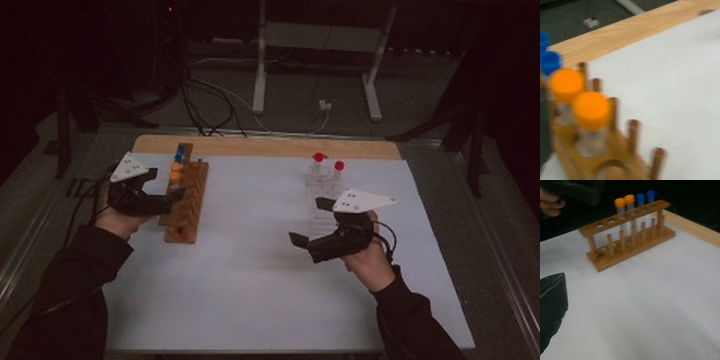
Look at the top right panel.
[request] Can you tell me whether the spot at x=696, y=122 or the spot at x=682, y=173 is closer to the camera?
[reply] spot at x=682, y=173
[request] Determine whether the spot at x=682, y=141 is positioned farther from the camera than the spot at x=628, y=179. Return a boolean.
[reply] True
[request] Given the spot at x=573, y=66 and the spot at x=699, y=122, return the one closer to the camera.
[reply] spot at x=699, y=122
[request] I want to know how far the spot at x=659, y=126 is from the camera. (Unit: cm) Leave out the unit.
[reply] 27.9
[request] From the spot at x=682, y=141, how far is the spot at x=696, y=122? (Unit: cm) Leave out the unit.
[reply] 3.3
